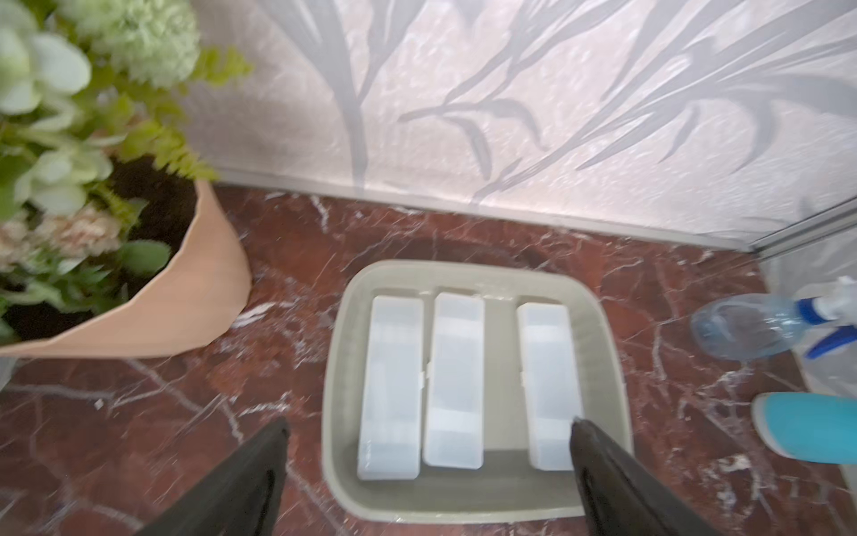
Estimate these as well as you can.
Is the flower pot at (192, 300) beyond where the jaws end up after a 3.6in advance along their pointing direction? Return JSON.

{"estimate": true}

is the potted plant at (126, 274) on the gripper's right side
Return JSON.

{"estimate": false}

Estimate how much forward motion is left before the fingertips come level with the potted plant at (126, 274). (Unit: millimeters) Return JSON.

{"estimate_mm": 162}

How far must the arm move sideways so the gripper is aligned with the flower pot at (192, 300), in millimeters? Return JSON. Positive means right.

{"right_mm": -209}

